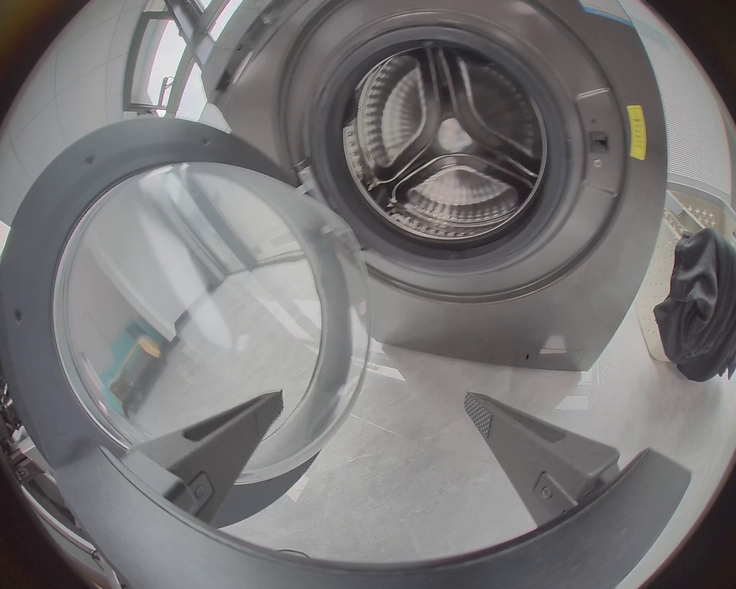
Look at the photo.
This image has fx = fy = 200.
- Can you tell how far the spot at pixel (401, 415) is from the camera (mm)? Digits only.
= 449
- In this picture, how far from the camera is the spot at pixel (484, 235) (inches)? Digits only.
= 10.9
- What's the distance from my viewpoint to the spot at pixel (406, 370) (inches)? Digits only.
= 21.2
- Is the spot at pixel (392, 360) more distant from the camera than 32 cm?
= Yes.
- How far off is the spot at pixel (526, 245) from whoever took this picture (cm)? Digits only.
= 20.0
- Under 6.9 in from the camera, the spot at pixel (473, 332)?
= No.
